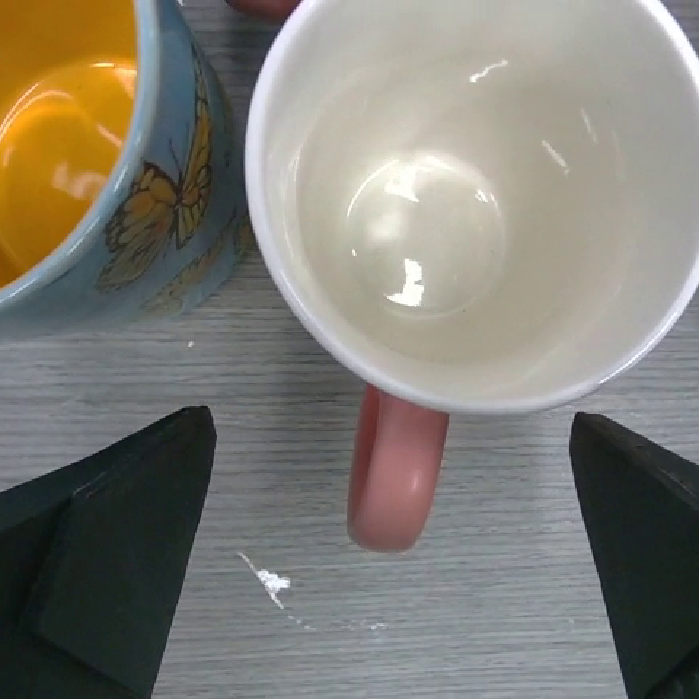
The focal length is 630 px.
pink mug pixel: (482, 204)
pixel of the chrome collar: no chrome collar in this image
